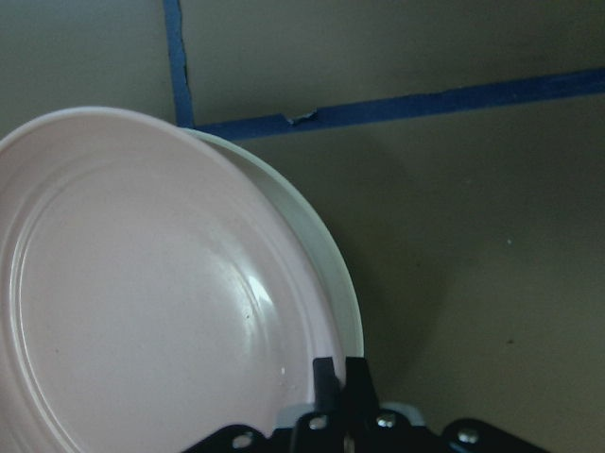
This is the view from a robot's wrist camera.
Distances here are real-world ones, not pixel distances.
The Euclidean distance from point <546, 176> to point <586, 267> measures forty-two millimetres.
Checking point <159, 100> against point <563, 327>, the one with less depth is point <563, 327>.
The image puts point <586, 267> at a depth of one hundred eighty-four millimetres.
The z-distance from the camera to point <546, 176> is one hundred eighty-four millimetres.
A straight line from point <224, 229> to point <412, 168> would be eighty-nine millimetres long.
